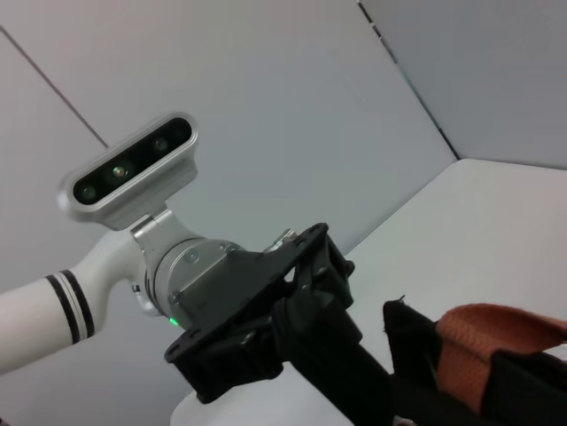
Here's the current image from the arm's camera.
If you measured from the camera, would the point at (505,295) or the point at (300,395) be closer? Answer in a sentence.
That would be the point at (505,295).
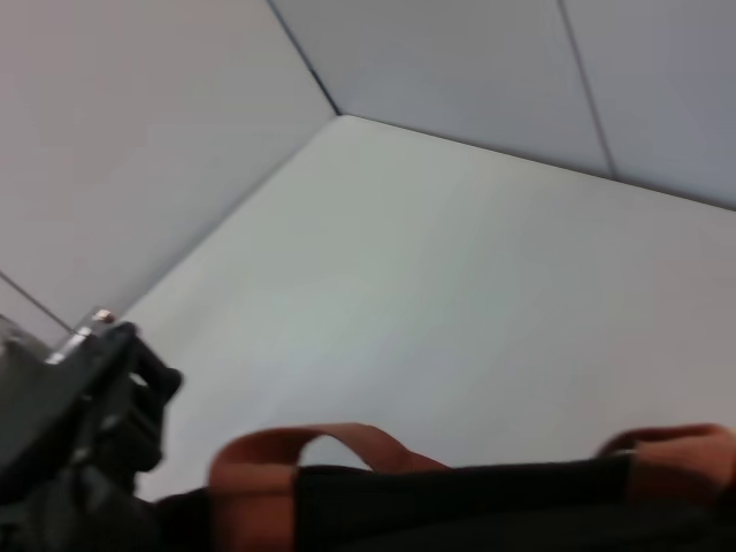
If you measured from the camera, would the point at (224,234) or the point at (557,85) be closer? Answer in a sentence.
That would be the point at (557,85).
